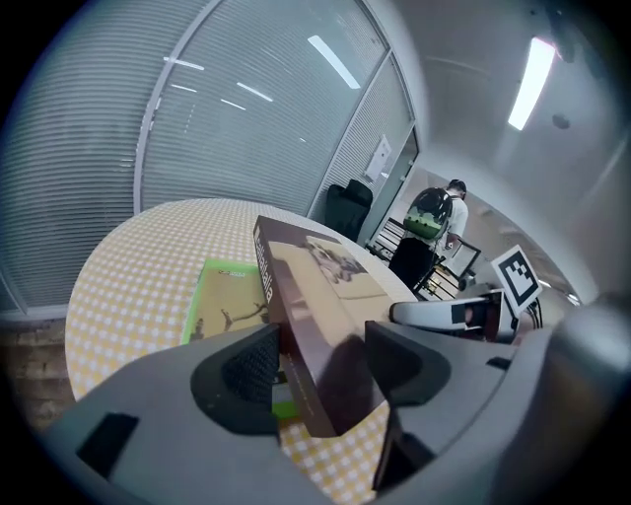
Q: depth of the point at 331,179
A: The camera sees the point at 331,179 at a depth of 113.1 cm.
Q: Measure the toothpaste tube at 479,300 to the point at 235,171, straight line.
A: I can't spot any toothpaste tube.
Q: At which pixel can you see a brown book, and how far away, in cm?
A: 306,297, 10.5 cm
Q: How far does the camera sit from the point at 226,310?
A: The image puts the point at 226,310 at a depth of 17.5 cm.
